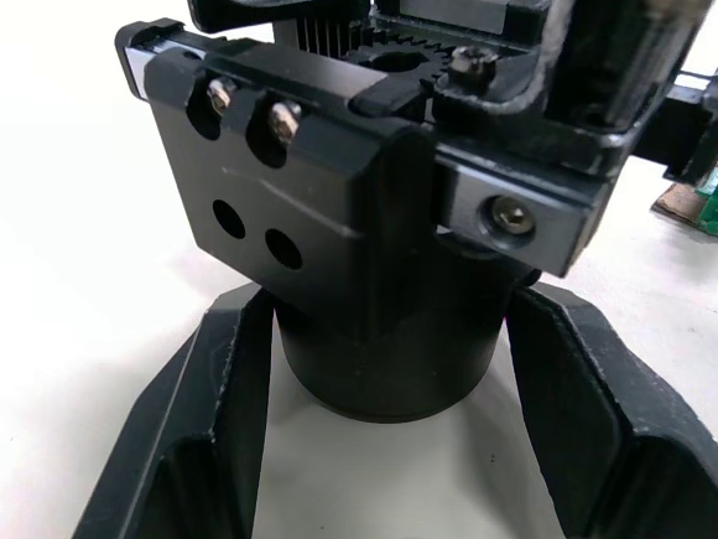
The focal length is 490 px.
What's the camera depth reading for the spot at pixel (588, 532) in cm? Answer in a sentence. The camera sees the spot at pixel (588, 532) at a depth of 6.6 cm.
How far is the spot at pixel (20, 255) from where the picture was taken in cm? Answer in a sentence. The spot at pixel (20, 255) sits 13.4 cm from the camera.
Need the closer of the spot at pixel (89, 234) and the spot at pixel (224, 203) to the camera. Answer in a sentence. Comparing the spot at pixel (89, 234) with the spot at pixel (224, 203), the nearer to the camera is the spot at pixel (224, 203).
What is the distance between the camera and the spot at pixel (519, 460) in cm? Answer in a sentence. The distance between the lens and the spot at pixel (519, 460) is 9.5 cm.
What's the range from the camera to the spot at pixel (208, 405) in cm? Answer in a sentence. From the viewpoint of this photo, the spot at pixel (208, 405) is 6.0 cm away.
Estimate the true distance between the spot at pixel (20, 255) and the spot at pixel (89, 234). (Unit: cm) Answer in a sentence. The spot at pixel (20, 255) and the spot at pixel (89, 234) are 1.9 cm apart.
